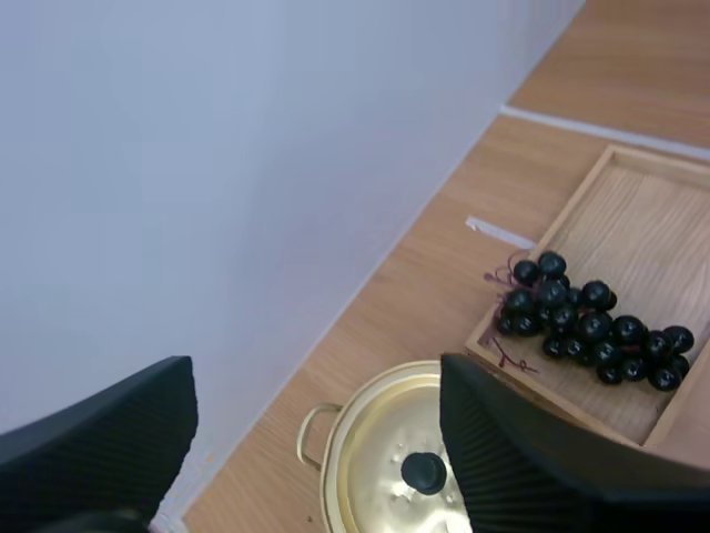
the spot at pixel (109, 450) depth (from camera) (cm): 8
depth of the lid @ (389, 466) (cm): 31
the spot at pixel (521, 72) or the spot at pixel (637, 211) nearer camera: spot at pixel (637, 211)
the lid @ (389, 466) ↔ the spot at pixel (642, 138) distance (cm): 41
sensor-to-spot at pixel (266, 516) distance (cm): 40
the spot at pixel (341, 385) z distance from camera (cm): 44
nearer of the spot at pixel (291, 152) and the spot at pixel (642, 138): spot at pixel (291, 152)
